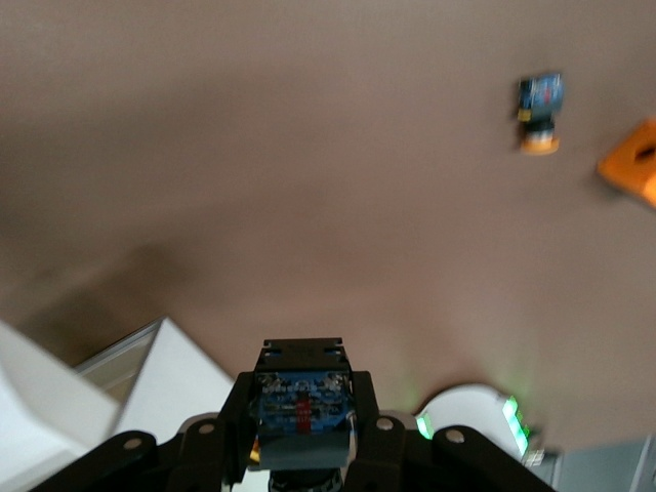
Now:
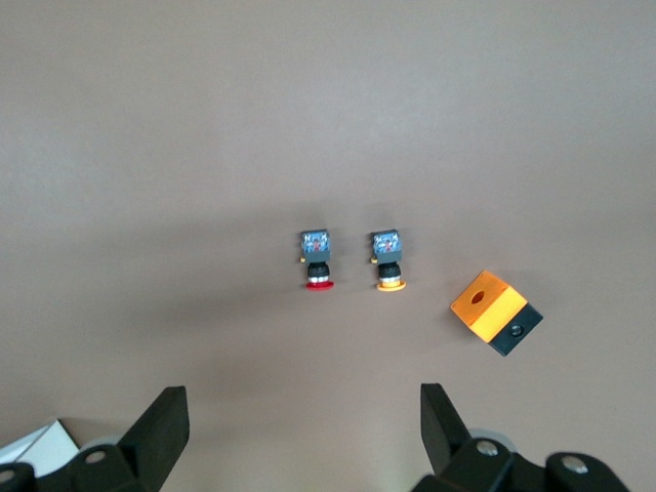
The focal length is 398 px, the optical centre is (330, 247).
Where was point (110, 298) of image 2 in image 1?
[205, 184]
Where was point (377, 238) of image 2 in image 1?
[534, 85]
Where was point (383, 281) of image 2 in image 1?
[531, 143]
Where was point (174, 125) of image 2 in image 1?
out of view
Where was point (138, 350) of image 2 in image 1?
[243, 239]
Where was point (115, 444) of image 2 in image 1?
on the gripper
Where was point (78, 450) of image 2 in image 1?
[191, 342]
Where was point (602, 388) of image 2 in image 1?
out of view
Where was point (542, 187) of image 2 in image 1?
out of view
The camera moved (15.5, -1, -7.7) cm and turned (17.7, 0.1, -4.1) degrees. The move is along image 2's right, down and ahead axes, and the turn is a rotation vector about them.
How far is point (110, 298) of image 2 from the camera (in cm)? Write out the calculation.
In image 1: (205, 184)
Lens distortion: small
With the camera's turn undone = (205, 184) rotated by (-17.7, -0.1, 4.1) degrees = (205, 299)
Parallax in x = 205 - 110 = 95 px
Pixels from centre = 205 - 330 = -125 px
Depth = (focal length · move right - pixels from centre · move ahead) / parallax = (398 · 15.5 - (-125) · (-7.7)) / 95 = (6169 - 962.5) / 95 = 5206.5 / 95 = 54.8 cm
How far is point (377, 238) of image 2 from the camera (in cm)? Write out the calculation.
In image 1: (534, 85)
Lens distortion: small
With the camera's turn undone = (534, 85) rotated by (-17.7, -0.1, 4.1) degrees = (526, 230)
Parallax in x = 526 - 377 = 149 px
Pixels from centre = 526 - 330 = 196 px
Depth = (focal length · move right - pixels from centre · move ahead) / parallax = (398 · 15.5 - 196 · (-7.7)) / 149 = (6169 - (-1509.2)) / 149 = 7678.2 / 149 = 51.5 cm
